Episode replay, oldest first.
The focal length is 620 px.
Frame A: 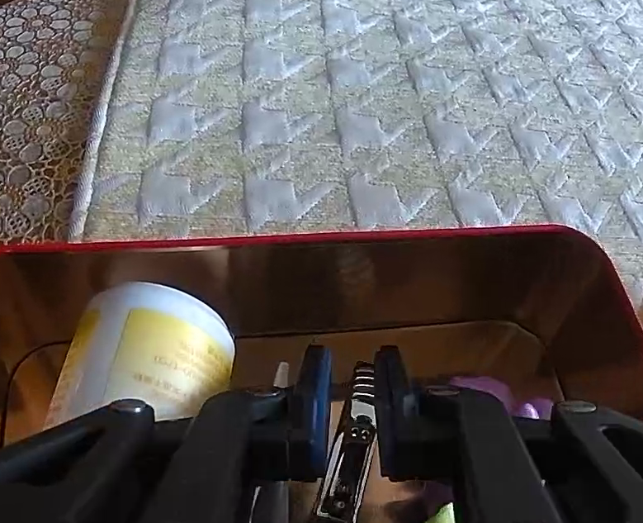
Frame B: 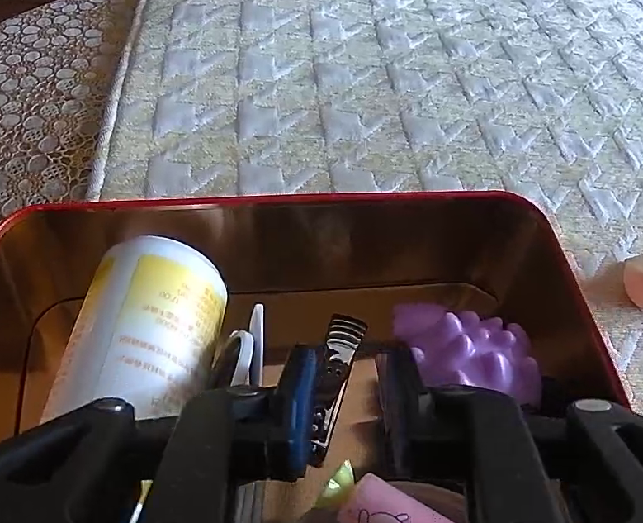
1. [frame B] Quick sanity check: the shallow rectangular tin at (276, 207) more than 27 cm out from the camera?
no
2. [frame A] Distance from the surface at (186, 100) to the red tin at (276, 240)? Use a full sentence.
The actual distance between the red tin at (276, 240) and the surface at (186, 100) is close to 15.0 cm.
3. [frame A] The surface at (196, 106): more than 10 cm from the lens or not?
yes
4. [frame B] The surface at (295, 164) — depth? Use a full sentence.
The distance from the camera to the surface at (295, 164) is 29.6 cm.
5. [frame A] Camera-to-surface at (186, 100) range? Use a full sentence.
Along the camera's viewing axis, the surface at (186, 100) is 28.3 cm out.
